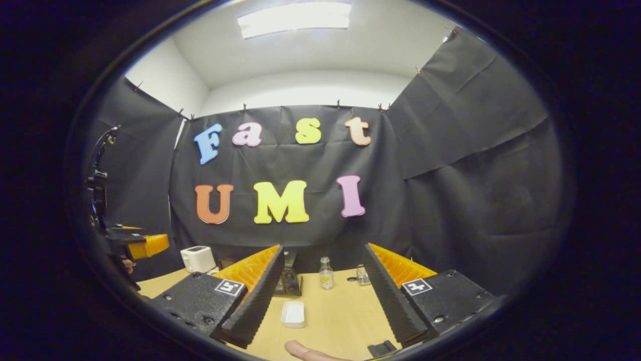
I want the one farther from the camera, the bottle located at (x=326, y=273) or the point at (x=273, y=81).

the point at (x=273, y=81)

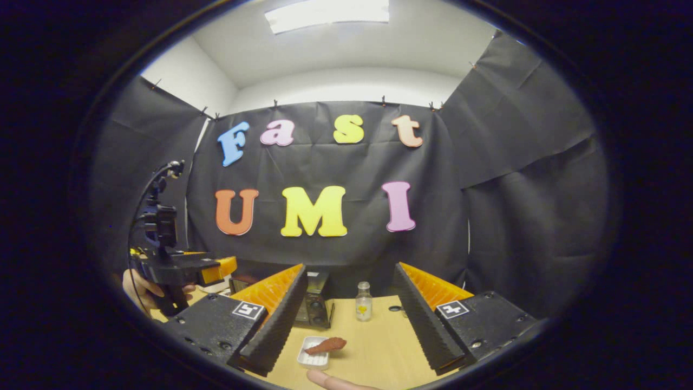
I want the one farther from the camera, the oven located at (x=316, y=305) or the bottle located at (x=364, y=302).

the bottle

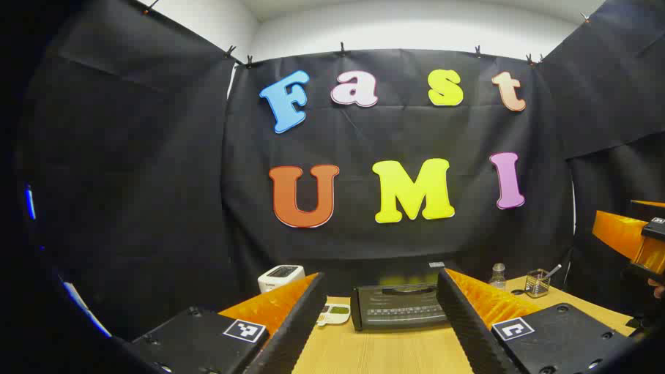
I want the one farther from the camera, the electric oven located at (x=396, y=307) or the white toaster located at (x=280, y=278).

the white toaster

